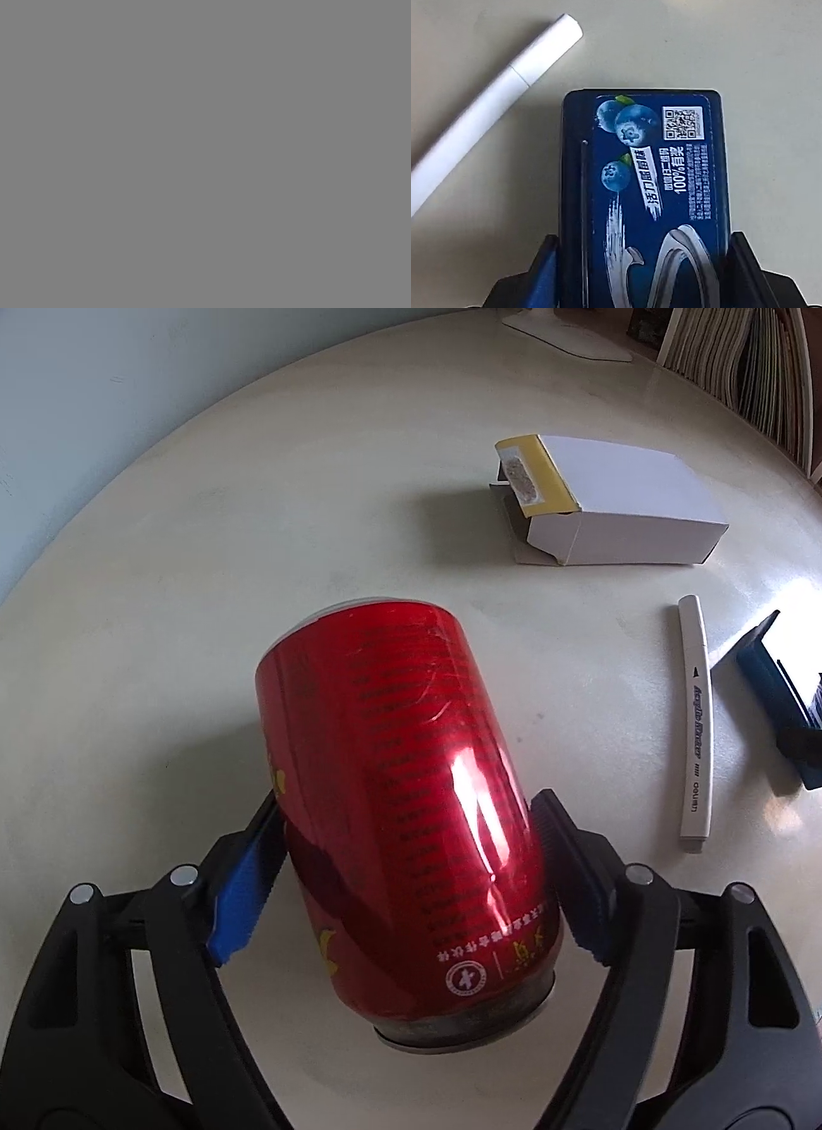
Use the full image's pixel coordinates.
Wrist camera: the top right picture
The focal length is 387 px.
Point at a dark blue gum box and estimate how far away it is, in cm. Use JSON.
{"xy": [646, 231], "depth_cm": 10.7}
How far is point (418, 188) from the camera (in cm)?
13.0
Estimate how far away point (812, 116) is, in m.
0.135
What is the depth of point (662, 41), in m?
0.146
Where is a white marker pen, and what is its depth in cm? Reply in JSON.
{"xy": [482, 124], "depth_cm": 13.7}
